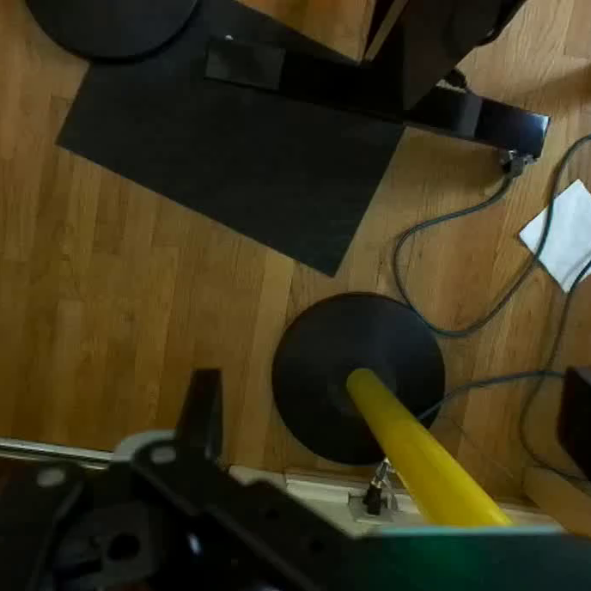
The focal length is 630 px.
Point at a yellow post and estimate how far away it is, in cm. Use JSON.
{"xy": [472, 503], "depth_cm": 64.0}
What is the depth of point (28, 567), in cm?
8.7
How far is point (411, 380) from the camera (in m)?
1.20
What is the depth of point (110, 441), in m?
1.21
